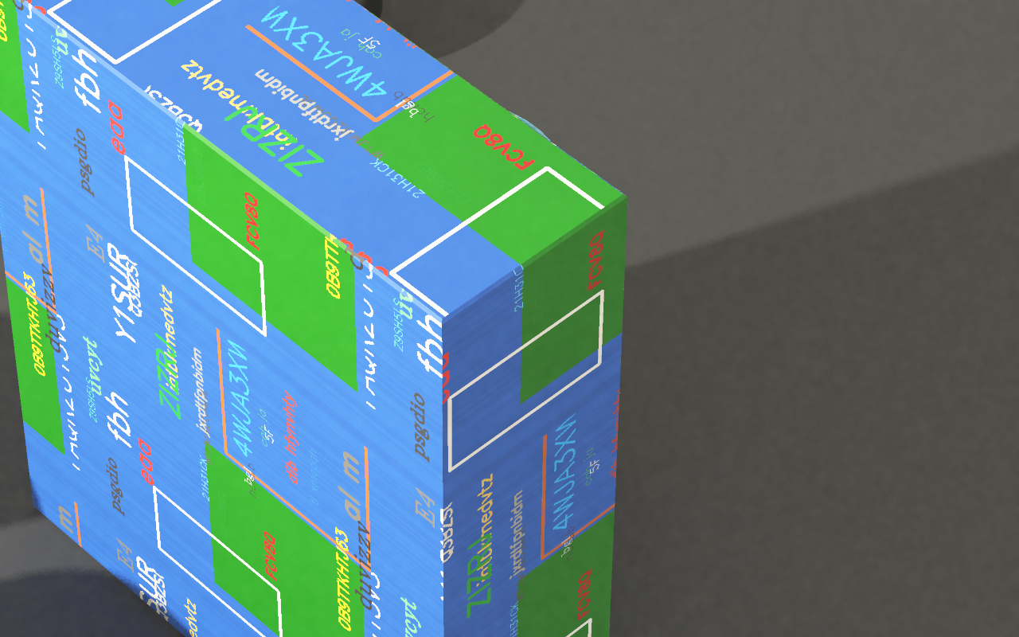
- Estimate how far from the lens pixel [711, 315] is. I need it in inches.
- About 46.1 inches.
- Based on this photo, what's the distance between pixel [777, 377] and pixel [583, 408] in inches?
- About 8.2 inches.
- Next, the distance between pixel [615, 351] and pixel [711, 315]. I need it in inches.
- About 8.8 inches.
- how far behind pixel [345, 378], depth-wise, is pixel [777, 377] in inches?
- About 8.7 inches.
- What's the range from the camera to pixel [121, 435] in inches?
- About 41.2 inches.
- I want to know how far pixel [3, 344] is from pixel [345, 378]. I need it in inches.
- About 9.9 inches.
- From the camera, how far is pixel [615, 351] in inches?
- About 37.4 inches.
